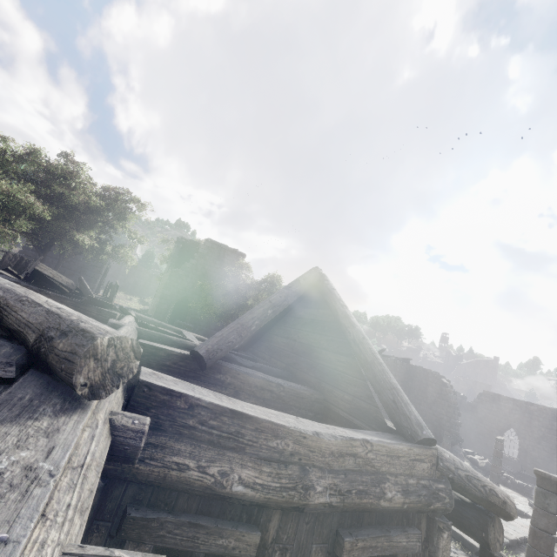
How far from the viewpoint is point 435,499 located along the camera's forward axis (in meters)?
3.86

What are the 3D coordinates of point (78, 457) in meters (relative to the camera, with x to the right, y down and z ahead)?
(-1.08, 0.97, 1.51)

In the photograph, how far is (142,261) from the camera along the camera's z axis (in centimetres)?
7788

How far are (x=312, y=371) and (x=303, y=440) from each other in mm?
3939

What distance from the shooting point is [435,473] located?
13.3 ft

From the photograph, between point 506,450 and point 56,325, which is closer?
point 56,325

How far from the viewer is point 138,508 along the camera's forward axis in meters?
2.48

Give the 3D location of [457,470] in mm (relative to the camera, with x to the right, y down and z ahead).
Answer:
(2742, 2942, 4270)

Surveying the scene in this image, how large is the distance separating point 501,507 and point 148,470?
17.6 feet

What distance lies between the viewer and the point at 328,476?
3.24 metres

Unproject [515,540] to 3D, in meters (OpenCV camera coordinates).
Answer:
(9.87, 10.92, 11.59)

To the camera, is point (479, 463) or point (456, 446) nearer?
point (479, 463)

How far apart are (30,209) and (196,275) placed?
14.8 metres

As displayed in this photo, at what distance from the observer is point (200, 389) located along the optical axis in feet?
9.96

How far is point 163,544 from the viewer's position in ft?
8.18

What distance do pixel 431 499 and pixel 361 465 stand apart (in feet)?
4.24

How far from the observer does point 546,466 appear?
85.6ft

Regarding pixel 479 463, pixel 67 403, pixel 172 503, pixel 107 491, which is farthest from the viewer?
pixel 479 463

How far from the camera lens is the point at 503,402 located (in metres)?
30.3

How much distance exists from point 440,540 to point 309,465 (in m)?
2.47

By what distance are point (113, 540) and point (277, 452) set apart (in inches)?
62.7

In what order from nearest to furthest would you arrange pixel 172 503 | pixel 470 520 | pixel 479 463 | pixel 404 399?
pixel 172 503 < pixel 404 399 < pixel 470 520 < pixel 479 463
